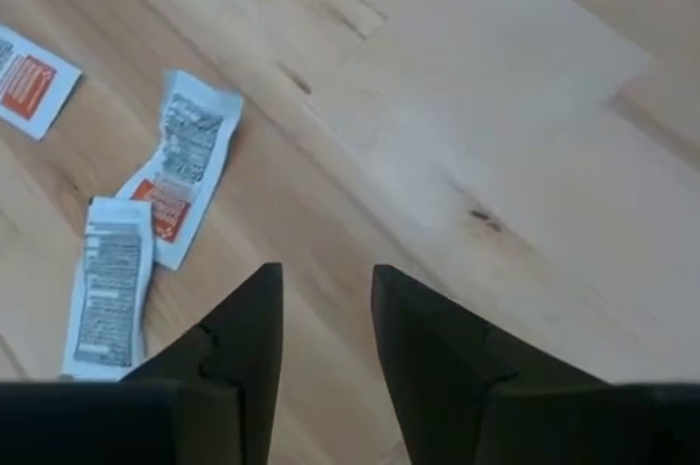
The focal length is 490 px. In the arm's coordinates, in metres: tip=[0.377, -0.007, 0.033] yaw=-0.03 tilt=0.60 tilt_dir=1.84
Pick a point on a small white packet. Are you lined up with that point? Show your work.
Small white packet: pixel (17, 79)
Going straight down, the gripper lands at: (345, 287)
Error right in the image: about -0.125 m
Error up in the image: about 0.079 m
Image right, in the arm's axes = (cos(yaw), sin(yaw)) = (cos(-0.03), sin(-0.03)) = (1.000, -0.030)
Image up, in the arm's axes = (-sin(yaw), cos(yaw)) = (0.030, 1.000)
Move = error right * image right + error up * image up = -0.125 * (1.000, -0.030) + 0.079 * (0.030, 1.000) = (-0.123, 0.083) m
Target = tip + move = (0.377, -0.007) + (-0.123, 0.083) = (0.254, 0.076) m
Distance to move = sqrt((-0.123)^2 + 0.083^2) = 0.148 m
Lined up (within 0.02 m)? 0.148 >= 0.02, so no
